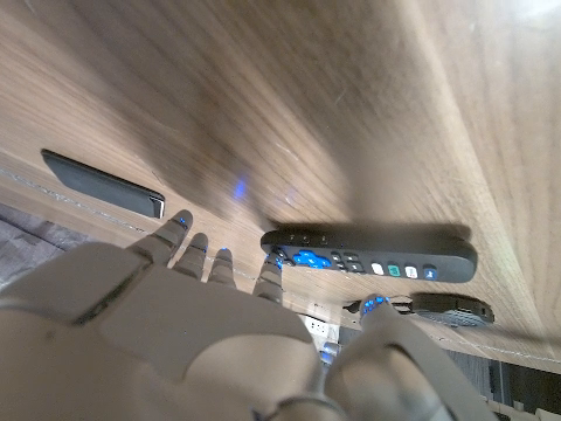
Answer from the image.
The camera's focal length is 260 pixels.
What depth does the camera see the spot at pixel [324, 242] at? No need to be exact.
19 cm.
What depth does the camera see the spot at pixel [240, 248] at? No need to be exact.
30 cm.
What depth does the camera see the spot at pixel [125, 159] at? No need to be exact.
17 cm.
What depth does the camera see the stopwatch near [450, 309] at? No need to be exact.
27 cm.
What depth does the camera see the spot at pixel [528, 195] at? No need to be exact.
12 cm.
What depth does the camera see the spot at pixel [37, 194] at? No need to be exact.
30 cm.
